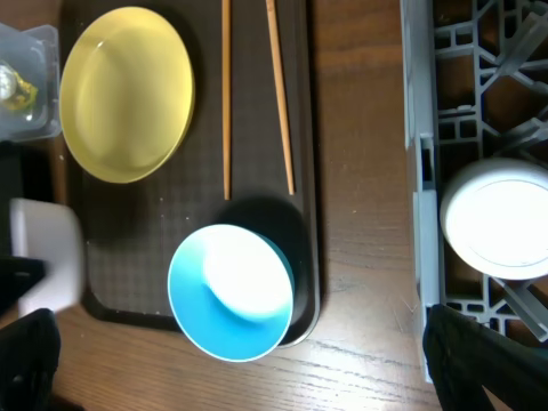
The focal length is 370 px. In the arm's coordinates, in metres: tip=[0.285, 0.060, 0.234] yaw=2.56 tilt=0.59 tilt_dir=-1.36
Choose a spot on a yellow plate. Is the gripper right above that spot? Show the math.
Yellow plate: at (127, 95)
Spot straight below the gripper: (359, 239)
Gap right in the image ≈ -0.245 m
Gap up in the image ≈ 0.147 m
Image right, in the arm's axes = (cos(yaw), sin(yaw)) = (cos(2.56), sin(2.56)) = (-0.836, 0.549)
Image up, in the arm's axes = (-sin(yaw), cos(yaw)) = (-0.549, -0.836)
Move = gap right · image right + gap up · image up = -0.245 · (-0.836, 0.549) + 0.147 · (-0.549, -0.836) = (0.124, -0.257) m
Goal = tip + move = (0.285, 0.060) + (0.124, -0.257) = (0.409, -0.197) m
Distance to move = √(0.124² + (-0.257)²) = 0.285 m
Lined up (within 0.02 m)? 0.285 ≥ 0.02, so no
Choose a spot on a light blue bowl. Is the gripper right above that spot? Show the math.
Light blue bowl: at (235, 336)
Spot straight below the gripper: (359, 239)
Gap right in the image ≈ -0.108 m
Gap up in the image ≈ -0.095 m
Image right, in the arm's axes = (cos(yaw), sin(yaw)) = (cos(2.56), sin(2.56)) = (-0.836, 0.549)
Image up, in the arm's axes = (-sin(yaw), cos(yaw)) = (-0.549, -0.836)
Move = gap right · image right + gap up · image up = -0.108 · (-0.836, 0.549) + (-0.095) · (-0.549, -0.836) = (0.142, 0.020) m
Goal = tip + move = (0.285, 0.060) + (0.142, 0.020) = (0.427, 0.080) m
Distance to move = √(0.142² + 0.020²) = 0.143 m
Lined up (within 0.02 m)? 0.143 ≥ 0.02, so no
